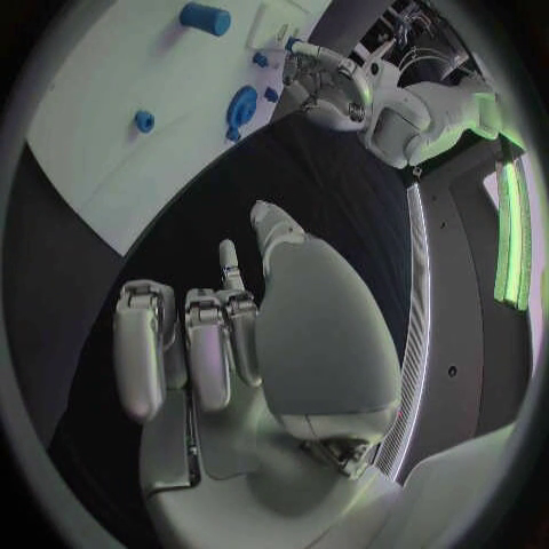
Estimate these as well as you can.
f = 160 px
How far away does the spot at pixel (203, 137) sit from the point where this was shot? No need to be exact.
Depth: 18 centimeters.
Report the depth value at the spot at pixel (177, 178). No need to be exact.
19 centimeters.
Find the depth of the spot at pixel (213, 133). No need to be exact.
Roughly 19 centimeters.
